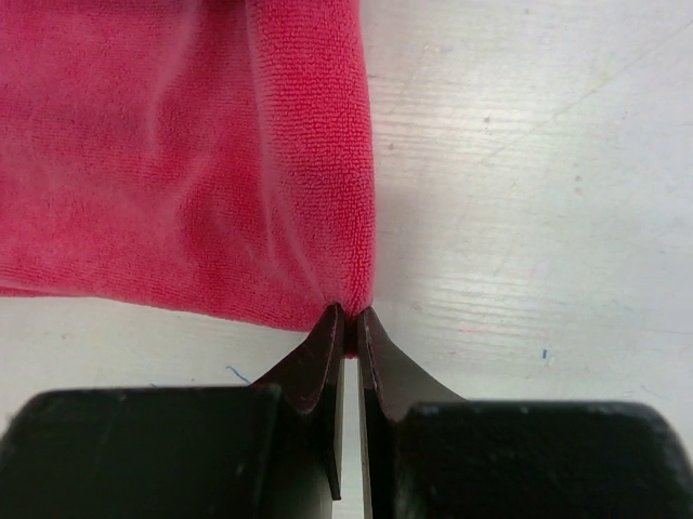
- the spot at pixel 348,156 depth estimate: 126 millimeters.
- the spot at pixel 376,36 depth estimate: 168 millimeters.
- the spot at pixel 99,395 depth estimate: 34 millimeters.
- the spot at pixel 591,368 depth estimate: 190 millimeters.
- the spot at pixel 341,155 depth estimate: 126 millimeters.
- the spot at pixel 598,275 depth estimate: 182 millimeters.
